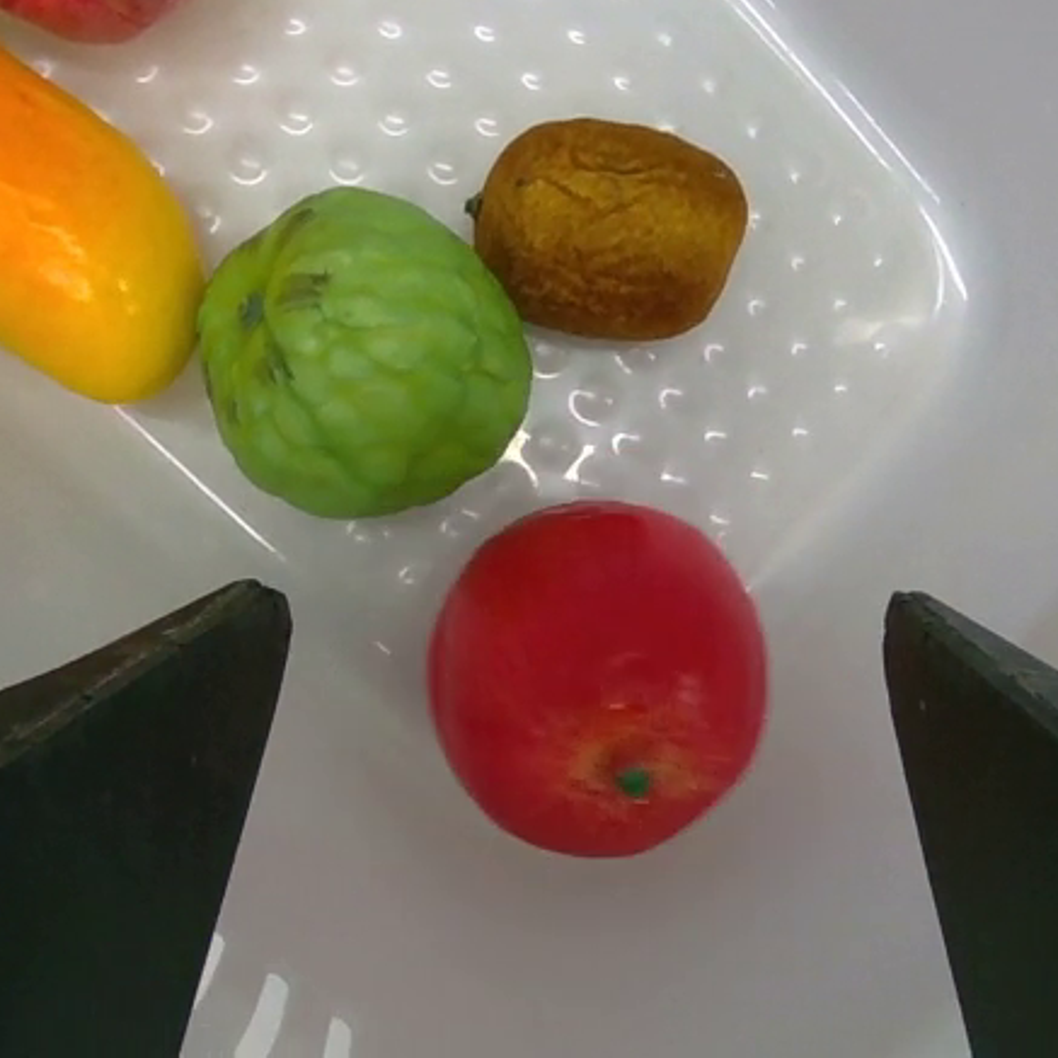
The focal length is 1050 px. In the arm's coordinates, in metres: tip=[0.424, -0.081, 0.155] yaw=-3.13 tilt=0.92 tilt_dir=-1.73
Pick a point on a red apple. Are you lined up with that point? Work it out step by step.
Red apple: at (599, 676)
Where the gripper would land if lowered vertically: (520, 577)
Gap right in the image ~ 0.013 m
Gap up in the image ~ -0.018 m
Image right, in the arm's axes = (cos(yaw), sin(yaw)) = (cos(-3.13), sin(-3.13)) = (-1.000, -0.012)
Image up, in the arm's axes = (-sin(yaw), cos(yaw)) = (0.012, -1.000)
Move = gap right * image right + gap up * image up = 0.013 * (-1.000, -0.012) + (-0.018) * (0.012, -1.000) = (-0.013, 0.018) m
Target = tip + move = (0.424, -0.081) + (-0.013, 0.018) = (0.411, -0.063) m
Length of the move = sqrt((-0.013)**2 + 0.018**2) = 0.022 m
Lined up (within 0.02 m)? 0.022 >= 0.02, so no
